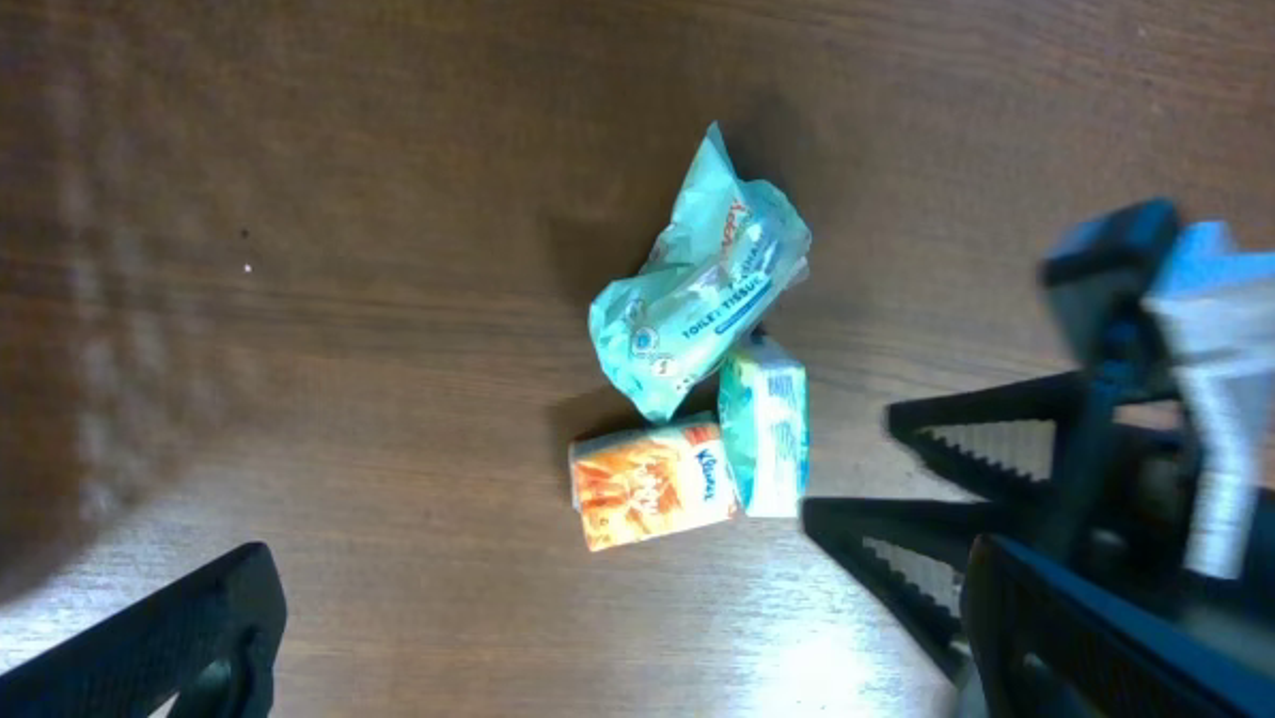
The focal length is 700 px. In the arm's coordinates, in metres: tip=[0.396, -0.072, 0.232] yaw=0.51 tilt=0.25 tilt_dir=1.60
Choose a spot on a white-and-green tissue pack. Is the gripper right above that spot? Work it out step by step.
White-and-green tissue pack: pixel (765, 439)
Going straight down, the gripper lands at: (565, 289)
Gap right in the picture: about 0.086 m
Gap up in the picture: about -0.059 m
Picture right, in the arm's axes = (cos(yaw), sin(yaw)) = (cos(0.51), sin(0.51)) = (0.873, 0.488)
Picture up, in the arm's axes = (-sin(yaw), cos(yaw)) = (-0.488, 0.873)
Move = gap right * picture right + gap up * picture up = 0.086 * (0.873, 0.488) + (-0.059) * (-0.488, 0.873) = (0.104, -0.010) m
Target = tip + move = (0.396, -0.072) + (0.104, -0.010) = (0.500, -0.082) m
Distance to move = sqrt(0.104^2 + (-0.010)^2) = 0.104 m
Lined up (within 0.02 m)? 0.104 >= 0.02, so no
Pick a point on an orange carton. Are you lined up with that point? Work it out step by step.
Orange carton: pixel (648, 490)
Going straight down, the gripper lands at: (565, 289)
Gap right in the picture: about 0.038 m
Gap up in the picture: about -0.094 m
Picture right, in the arm's axes = (cos(yaw), sin(yaw)) = (cos(0.51), sin(0.51)) = (0.873, 0.488)
Picture up, in the arm's axes = (-sin(yaw), cos(yaw)) = (-0.488, 0.873)
Move = gap right * picture right + gap up * picture up = 0.038 * (0.873, 0.488) + (-0.094) * (-0.488, 0.873) = (0.079, -0.064) m
Target = tip + move = (0.396, -0.072) + (0.079, -0.064) = (0.475, -0.136) m
Distance to move = sqrt(0.079^2 + (-0.064)^2) = 0.102 m
Lined up (within 0.02 m)? 0.102 >= 0.02, so no
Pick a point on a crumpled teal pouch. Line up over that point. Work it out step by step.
Crumpled teal pouch: pixel (695, 302)
Going straight down, the gripper lands at: (565, 289)
Gap right in the picture: about 0.053 m
Gap up in the picture: about 0.001 m
Picture right, in the arm's axes = (cos(yaw), sin(yaw)) = (cos(0.51), sin(0.51)) = (0.873, 0.488)
Picture up, in the arm's axes = (-sin(yaw), cos(yaw)) = (-0.488, 0.873)
Move = gap right * picture right + gap up * picture up = 0.053 * (0.873, 0.488) + 0.001 * (-0.488, 0.873) = (0.046, 0.027) m
Target = tip + move = (0.396, -0.072) + (0.046, 0.027) = (0.442, -0.045) m
Distance to move = sqrt(0.046^2 + 0.027^2) = 0.053 m
Lined up to begin with (within 0.02 m)? 0.053 >= 0.02, so no
